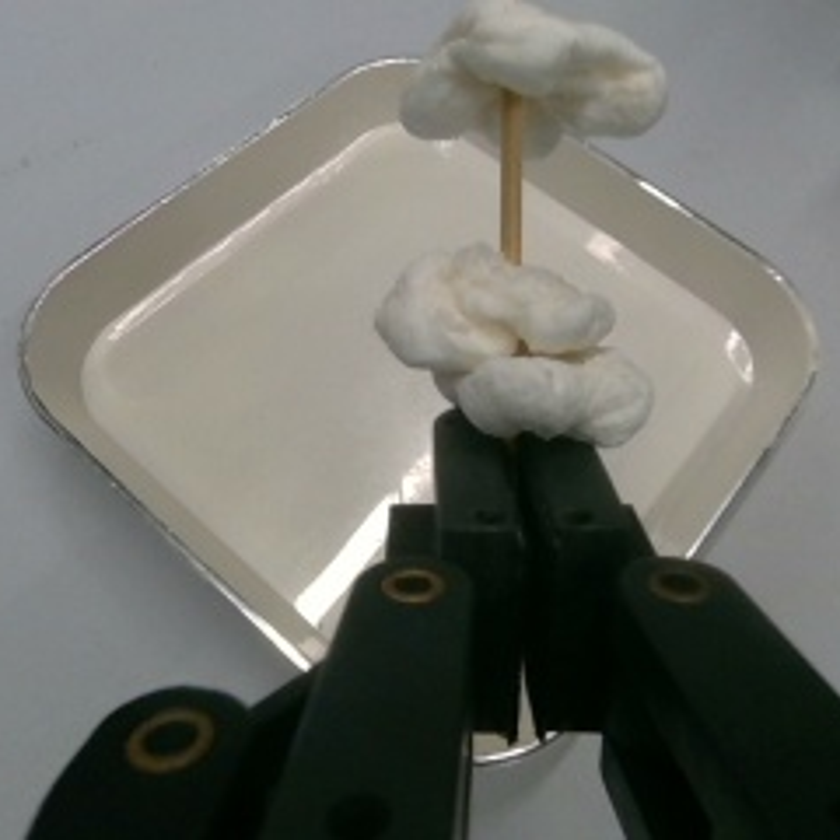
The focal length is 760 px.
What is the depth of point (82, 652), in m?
0.155
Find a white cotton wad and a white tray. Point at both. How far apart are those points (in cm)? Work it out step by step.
White cotton wad: at (586, 78), depth ≈ 9.6 cm
White tray: at (208, 369), depth ≈ 18.5 cm
Difference in the image plane ≈ 7.9 cm
Depth difference = 18.5 - 9.6 = 8.9 cm
Total distance = √(difference in the image plane² + depth difference²) = √(7.9² + 8.9²) = 11.9 cm
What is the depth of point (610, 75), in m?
0.096
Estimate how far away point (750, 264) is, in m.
0.195
